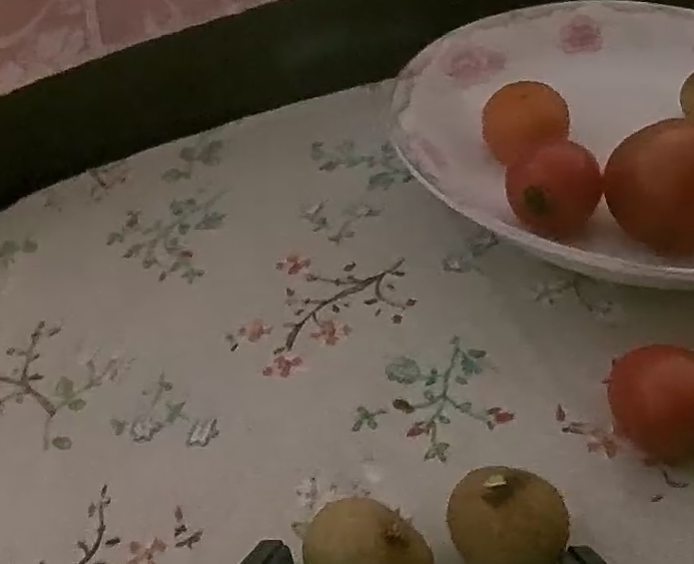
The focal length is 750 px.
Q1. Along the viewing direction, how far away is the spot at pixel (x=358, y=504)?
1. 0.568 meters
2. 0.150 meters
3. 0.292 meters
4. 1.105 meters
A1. 2.

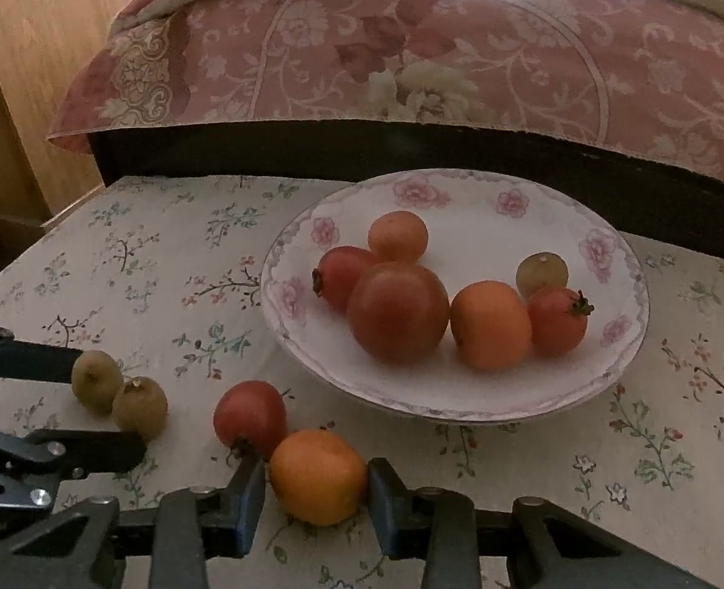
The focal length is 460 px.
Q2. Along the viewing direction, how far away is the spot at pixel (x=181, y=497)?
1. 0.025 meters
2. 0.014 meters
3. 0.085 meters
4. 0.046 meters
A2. 3.

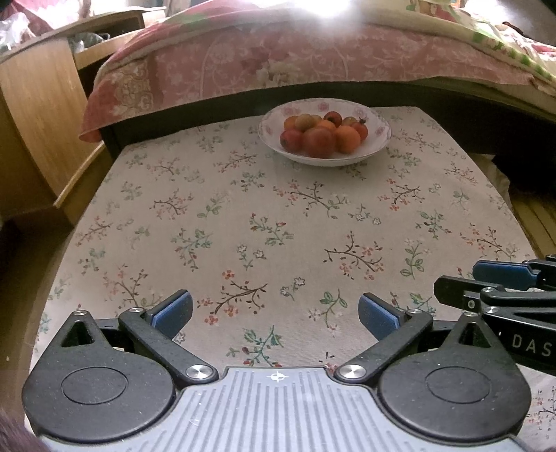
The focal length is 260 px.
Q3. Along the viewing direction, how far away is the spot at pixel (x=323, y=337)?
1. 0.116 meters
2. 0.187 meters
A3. 2.

